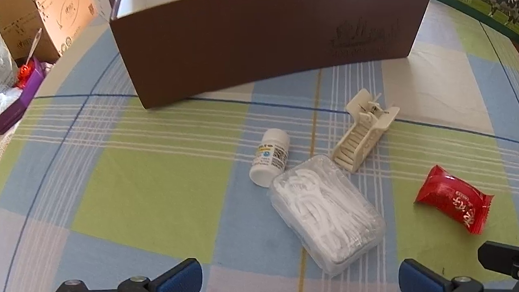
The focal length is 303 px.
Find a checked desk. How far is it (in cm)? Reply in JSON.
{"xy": [136, 189], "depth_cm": 25.2}
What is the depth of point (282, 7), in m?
0.249
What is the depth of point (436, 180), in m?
0.258
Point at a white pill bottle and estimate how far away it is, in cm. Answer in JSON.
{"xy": [270, 157], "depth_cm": 24.7}
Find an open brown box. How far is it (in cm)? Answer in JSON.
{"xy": [266, 39], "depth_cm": 27.8}
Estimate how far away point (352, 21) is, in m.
0.290
